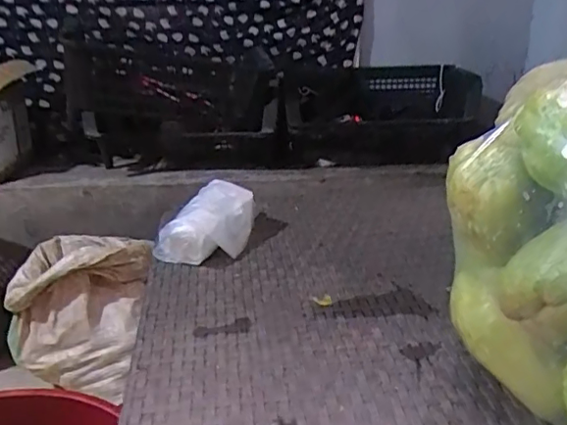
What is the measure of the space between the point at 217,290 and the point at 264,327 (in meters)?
0.084

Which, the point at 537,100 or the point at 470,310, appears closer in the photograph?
the point at 537,100

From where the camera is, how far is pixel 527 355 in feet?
1.283

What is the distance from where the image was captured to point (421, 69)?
5.539ft

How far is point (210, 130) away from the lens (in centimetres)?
154.1

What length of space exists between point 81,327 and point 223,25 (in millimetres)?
828

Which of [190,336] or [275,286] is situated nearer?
[190,336]

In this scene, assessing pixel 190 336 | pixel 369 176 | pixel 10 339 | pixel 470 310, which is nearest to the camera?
pixel 470 310

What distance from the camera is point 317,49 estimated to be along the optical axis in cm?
159.2

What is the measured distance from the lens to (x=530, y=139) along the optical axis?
0.368 m

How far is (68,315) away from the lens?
1.270 metres

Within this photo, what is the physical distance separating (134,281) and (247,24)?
753 mm

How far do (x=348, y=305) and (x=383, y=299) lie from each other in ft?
0.125

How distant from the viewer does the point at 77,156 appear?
5.870 ft

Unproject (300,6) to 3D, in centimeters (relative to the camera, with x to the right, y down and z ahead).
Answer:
(4.8, -57.2, 154.0)

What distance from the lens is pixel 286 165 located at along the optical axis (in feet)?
5.235

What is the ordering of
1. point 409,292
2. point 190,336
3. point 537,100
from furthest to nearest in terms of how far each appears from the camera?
point 409,292 > point 190,336 > point 537,100

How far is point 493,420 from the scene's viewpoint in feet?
1.402

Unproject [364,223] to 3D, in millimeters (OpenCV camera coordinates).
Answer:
(105, 15, 724)

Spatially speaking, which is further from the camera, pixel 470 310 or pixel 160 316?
pixel 160 316

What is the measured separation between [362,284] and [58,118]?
1.435 m

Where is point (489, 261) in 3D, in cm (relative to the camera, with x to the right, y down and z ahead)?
(14.9, 3.6, 40.2)

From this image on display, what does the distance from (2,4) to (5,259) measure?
719 mm
